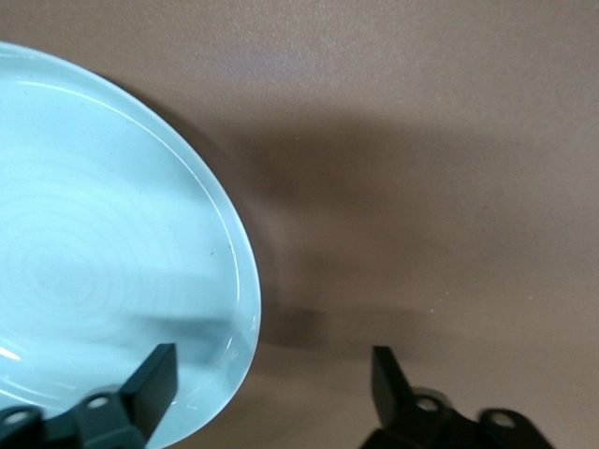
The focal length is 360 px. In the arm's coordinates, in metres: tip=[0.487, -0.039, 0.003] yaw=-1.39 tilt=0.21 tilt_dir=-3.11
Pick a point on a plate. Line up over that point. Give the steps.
Plate: pixel (104, 271)
Spot straight below the gripper: (279, 343)
Error right in the picture ≈ -0.077 m
Error up in the picture ≈ 0.039 m
Picture right, in the arm's axes = (cos(yaw), sin(yaw)) = (cos(-1.39), sin(-1.39)) = (0.180, -0.984)
Picture up, in the arm's axes = (-sin(yaw), cos(yaw)) = (0.984, 0.180)
Move = error right * picture right + error up * picture up = -0.077 * (0.180, -0.984) + 0.039 * (0.984, 0.180) = (0.025, 0.083) m
Goal = tip + move = (0.487, -0.039) + (0.025, 0.083) = (0.512, 0.044) m
Distance to move = sqrt(0.025^2 + 0.083^2) = 0.087 m
Already lined up (within 0.02 m)? 0.087 >= 0.02, so no
